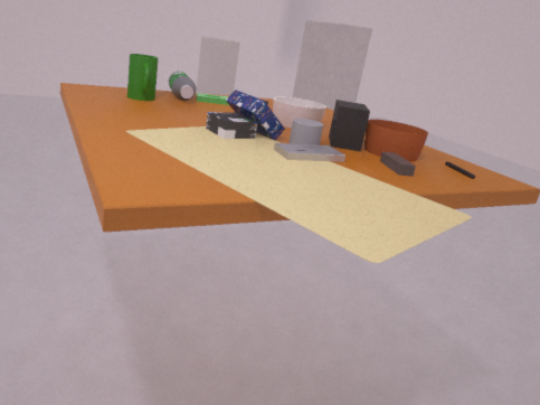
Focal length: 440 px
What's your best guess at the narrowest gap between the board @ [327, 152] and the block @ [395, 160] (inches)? Approximately 3.1 in.
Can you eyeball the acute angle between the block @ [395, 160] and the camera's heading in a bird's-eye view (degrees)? Approximately 14 degrees.
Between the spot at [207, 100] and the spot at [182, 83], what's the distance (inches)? Approximately 3.3 in.
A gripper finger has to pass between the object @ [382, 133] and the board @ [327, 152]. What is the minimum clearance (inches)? Approximately 3.8 in.
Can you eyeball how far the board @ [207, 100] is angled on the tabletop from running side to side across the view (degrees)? Approximately 12 degrees.
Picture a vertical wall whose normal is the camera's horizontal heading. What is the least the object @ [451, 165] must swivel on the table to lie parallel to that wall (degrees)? Approximately 76 degrees.
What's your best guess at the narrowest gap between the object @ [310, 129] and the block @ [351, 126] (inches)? Approximately 1.3 in.
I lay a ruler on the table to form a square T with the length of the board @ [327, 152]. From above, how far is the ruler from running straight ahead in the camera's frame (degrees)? Approximately 23 degrees.
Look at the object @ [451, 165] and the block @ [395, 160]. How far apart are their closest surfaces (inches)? Approximately 4.7 in.
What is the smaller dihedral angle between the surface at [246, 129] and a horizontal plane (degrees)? Approximately 90 degrees.
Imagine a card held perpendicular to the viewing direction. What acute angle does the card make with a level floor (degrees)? Approximately 69 degrees.
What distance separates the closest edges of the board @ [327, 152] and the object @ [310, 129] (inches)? Approximately 0.4 in.
